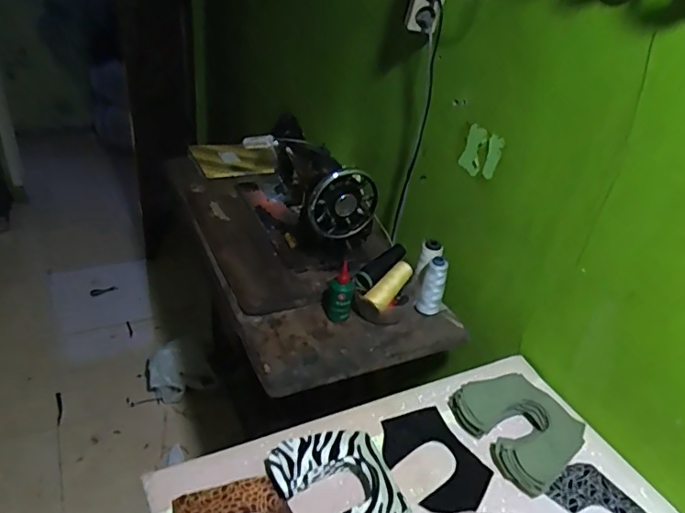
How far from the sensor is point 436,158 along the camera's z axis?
101.6cm

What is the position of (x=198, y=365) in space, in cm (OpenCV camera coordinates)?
(-43.5, 32.8, 158.5)

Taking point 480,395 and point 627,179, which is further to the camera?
point 480,395

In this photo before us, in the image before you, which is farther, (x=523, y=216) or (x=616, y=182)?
(x=523, y=216)

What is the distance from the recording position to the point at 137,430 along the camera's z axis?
152.1 cm

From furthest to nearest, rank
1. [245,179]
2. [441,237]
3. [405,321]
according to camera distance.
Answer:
1. [245,179]
2. [441,237]
3. [405,321]

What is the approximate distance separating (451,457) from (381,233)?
1.991 feet

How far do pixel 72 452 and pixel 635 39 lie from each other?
5.196 feet

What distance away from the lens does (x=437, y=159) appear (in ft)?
3.32

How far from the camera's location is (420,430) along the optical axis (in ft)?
2.44

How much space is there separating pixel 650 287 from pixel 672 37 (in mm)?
298

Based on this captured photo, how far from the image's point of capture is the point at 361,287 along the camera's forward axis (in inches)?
36.41

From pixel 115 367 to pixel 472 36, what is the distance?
4.816 ft

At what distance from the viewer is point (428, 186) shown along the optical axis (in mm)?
1057

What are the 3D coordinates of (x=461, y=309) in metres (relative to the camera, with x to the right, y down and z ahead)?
(0.237, 0.104, 1.040)

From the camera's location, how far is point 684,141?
60.4 centimetres

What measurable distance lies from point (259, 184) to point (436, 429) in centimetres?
75.8

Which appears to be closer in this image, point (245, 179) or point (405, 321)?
point (405, 321)

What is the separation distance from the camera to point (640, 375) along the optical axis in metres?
0.71

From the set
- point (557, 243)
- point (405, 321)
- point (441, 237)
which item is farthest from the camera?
point (441, 237)

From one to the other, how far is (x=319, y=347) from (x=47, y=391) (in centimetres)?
115.7

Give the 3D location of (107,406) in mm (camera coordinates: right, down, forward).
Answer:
(-707, 451, 1580)

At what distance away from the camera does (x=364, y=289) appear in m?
0.93
